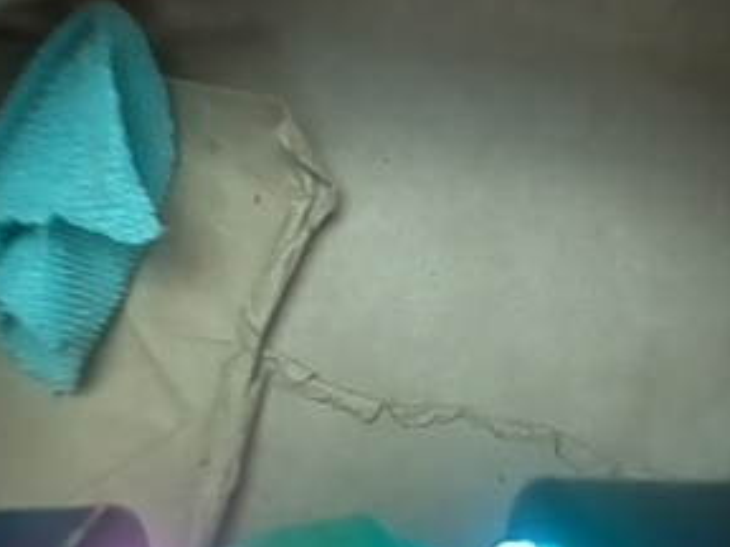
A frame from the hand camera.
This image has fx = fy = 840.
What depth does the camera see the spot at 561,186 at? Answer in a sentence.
The spot at 561,186 is at a depth of 0.178 meters.
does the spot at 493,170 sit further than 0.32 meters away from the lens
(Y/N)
N
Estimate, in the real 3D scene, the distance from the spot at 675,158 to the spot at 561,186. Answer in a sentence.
The spot at 675,158 and the spot at 561,186 are 0.024 meters apart.
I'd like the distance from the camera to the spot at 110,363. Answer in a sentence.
The spot at 110,363 appears at a camera distance of 0.183 meters.
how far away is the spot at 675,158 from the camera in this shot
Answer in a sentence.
The estimated depth of the spot at 675,158 from the camera is 0.177 meters.
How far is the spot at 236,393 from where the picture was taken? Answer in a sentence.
The camera is separated from the spot at 236,393 by 0.178 meters.
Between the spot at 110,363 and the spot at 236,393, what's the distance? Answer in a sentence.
As the crow flies, the spot at 110,363 to the spot at 236,393 is 0.030 meters.
